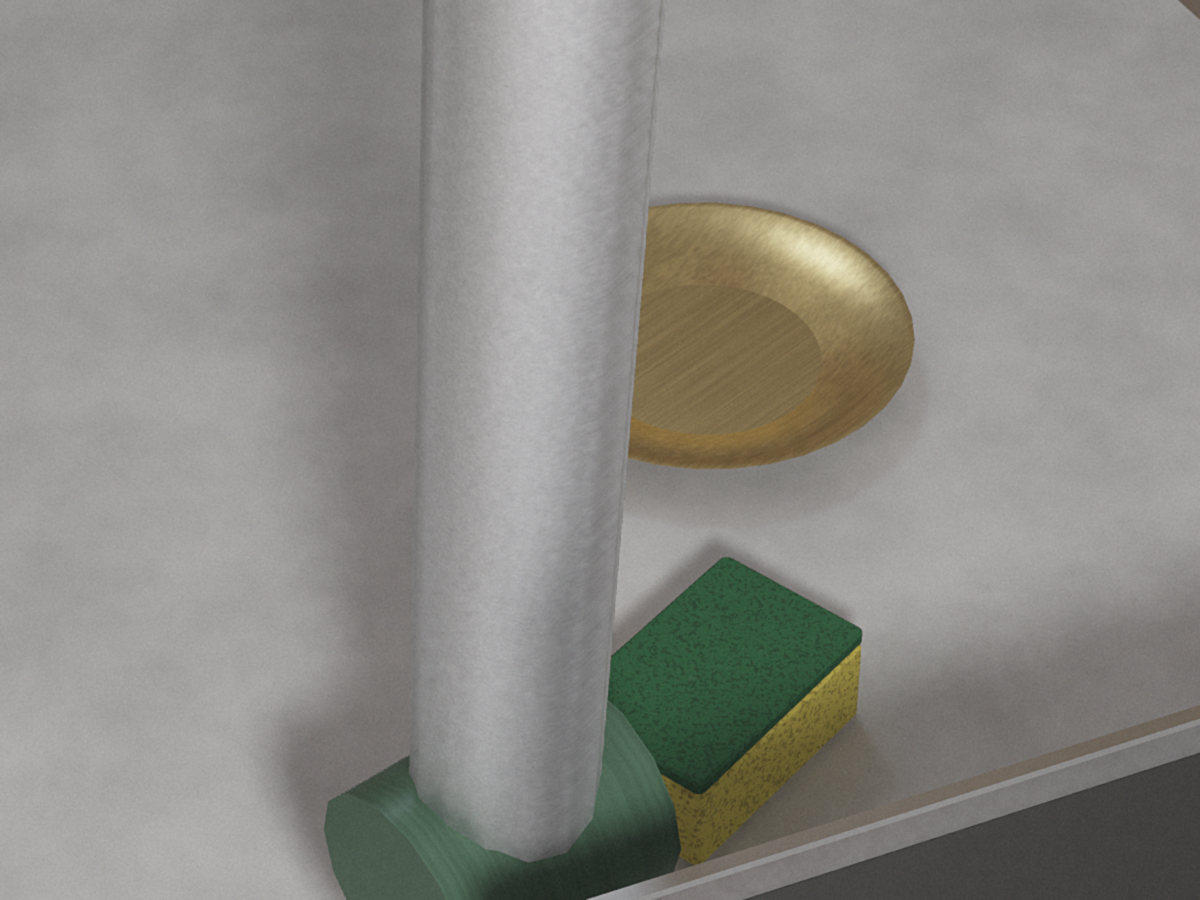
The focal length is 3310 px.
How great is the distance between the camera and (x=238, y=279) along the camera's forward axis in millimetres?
1302

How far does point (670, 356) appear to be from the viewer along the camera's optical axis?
1.261 m

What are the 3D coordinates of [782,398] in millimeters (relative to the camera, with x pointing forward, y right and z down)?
(1243, 68, -19)

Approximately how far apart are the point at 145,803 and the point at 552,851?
0.800ft

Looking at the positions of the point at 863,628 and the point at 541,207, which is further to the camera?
the point at 863,628

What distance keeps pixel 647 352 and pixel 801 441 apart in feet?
0.280

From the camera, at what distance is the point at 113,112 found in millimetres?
1385

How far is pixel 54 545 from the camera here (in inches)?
46.83

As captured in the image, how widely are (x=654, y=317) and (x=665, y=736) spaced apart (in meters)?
0.258

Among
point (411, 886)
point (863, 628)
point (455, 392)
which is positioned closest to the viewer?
point (455, 392)

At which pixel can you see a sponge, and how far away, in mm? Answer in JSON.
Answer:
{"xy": [734, 695], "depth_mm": 1077}

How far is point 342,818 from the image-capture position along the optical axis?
0.915m

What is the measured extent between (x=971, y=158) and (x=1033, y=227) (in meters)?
0.050

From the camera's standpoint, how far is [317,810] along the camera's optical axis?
1095 millimetres

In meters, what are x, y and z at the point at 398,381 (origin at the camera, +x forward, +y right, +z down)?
(1.256, -0.076, -0.026)

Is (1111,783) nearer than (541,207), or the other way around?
(541,207)

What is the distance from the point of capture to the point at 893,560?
1.183 meters

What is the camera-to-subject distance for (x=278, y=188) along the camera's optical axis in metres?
1.346
